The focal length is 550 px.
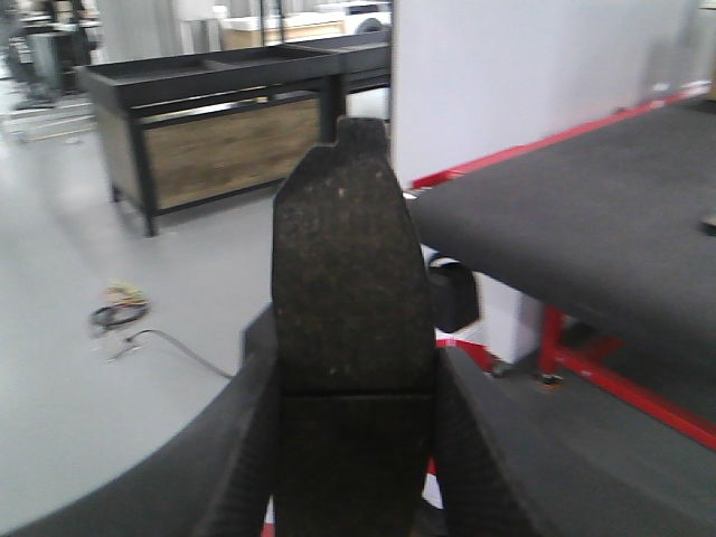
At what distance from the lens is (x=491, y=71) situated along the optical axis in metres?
1.356

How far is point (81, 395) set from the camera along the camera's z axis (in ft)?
5.908

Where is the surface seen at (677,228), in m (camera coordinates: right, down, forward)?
(0.480, -0.033, 0.830)

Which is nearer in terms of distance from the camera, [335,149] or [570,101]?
[335,149]

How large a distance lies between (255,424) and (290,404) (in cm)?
1.9

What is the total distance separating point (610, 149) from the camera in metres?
1.171

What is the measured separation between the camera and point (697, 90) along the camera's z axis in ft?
5.238

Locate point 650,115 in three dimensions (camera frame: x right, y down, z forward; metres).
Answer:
(0.730, -0.336, 1.377)

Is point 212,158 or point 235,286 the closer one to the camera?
point 235,286

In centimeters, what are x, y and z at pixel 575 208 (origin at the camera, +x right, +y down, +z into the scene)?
(36.5, -7.0, 92.0)

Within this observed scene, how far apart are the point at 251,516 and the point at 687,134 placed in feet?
4.580

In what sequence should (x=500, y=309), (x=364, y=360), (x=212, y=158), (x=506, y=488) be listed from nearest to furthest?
(x=506, y=488)
(x=364, y=360)
(x=500, y=309)
(x=212, y=158)

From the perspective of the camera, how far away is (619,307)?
28.08 inches

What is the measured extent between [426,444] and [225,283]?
93.43 inches

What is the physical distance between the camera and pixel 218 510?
0.064m

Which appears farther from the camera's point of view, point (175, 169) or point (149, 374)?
point (175, 169)

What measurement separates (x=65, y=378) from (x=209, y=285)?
681 millimetres

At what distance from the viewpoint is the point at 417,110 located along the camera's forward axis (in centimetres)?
162.9

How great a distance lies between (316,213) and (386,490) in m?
0.057

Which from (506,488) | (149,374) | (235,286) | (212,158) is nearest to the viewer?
(506,488)

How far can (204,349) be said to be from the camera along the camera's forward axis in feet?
6.542

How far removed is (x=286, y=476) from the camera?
0.350ft

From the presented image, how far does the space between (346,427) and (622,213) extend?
89.8cm
